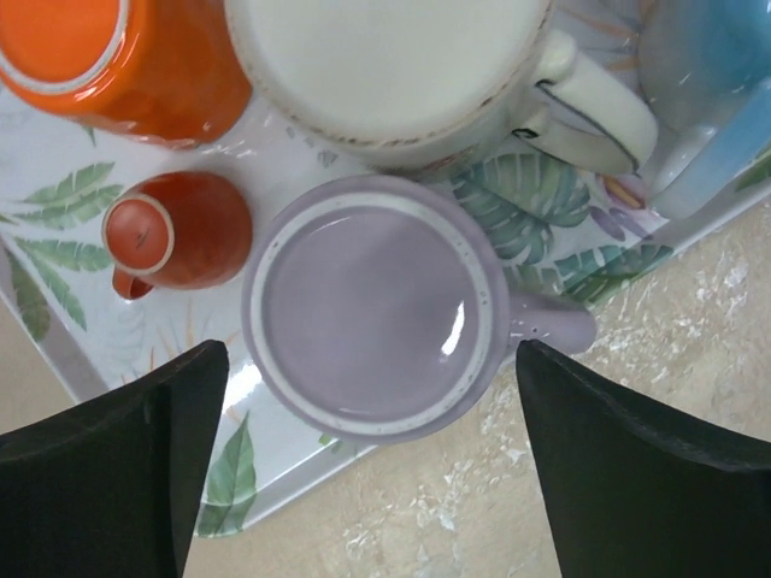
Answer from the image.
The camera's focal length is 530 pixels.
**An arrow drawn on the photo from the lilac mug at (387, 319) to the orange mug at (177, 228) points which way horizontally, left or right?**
left

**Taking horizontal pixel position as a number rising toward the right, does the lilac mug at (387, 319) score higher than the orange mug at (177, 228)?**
yes

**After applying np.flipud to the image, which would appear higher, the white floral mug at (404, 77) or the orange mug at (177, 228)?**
the orange mug

